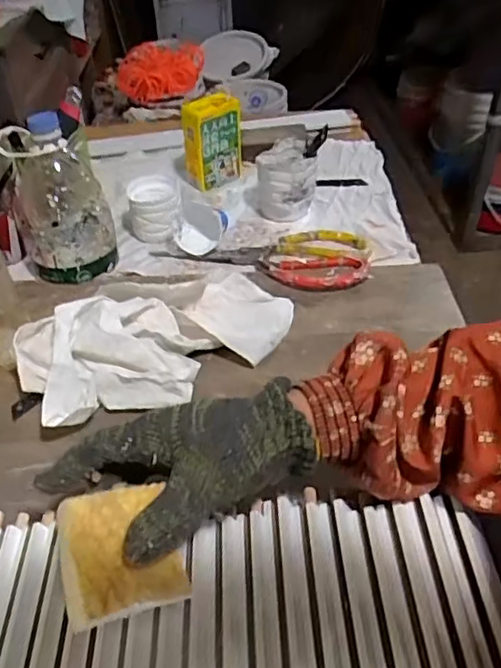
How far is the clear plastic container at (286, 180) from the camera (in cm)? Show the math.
Edges: (286, 138), (285, 222)
Actual size ≈ 10.2 cm
Size in the image = √((286 - 285)² + (222 - 138)²) = 84 px
Focal length ≈ 600 px
Distance = focal length · actual size / size in the image = 600 · 10.2 / 84 = 72.9 cm
